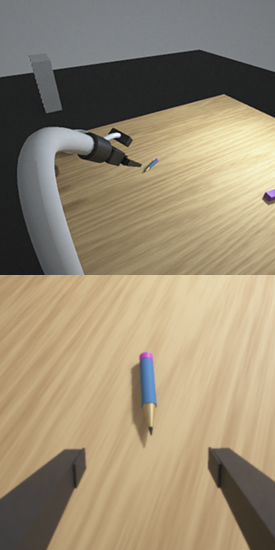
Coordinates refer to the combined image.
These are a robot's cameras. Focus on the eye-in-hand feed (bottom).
- Using depth, how far is the marker at x=147, y=388 from pixel x=107, y=542? Tell me briefly.
- Just about 0.130 m.
- how far is pixel x=238, y=437 from pixel x=74, y=497 in real life
Tell me briefly.
- Around 0.145 m.
- Tell me the distance between pixel x=146, y=437 and pixel x=199, y=338. Tell me briefly.
- ~0.136 m
- How far does the marker at x=147, y=388 lie from the point of view of this shot? Tell me briefly.
- Roughly 0.257 m from the viewpoint.
- camera to pixel x=199, y=338 distance pls
Tell me briefly.
- Maybe 0.307 m.
- is pixel x=75, y=357 nearer to camera compared to pixel x=238, y=437
- no
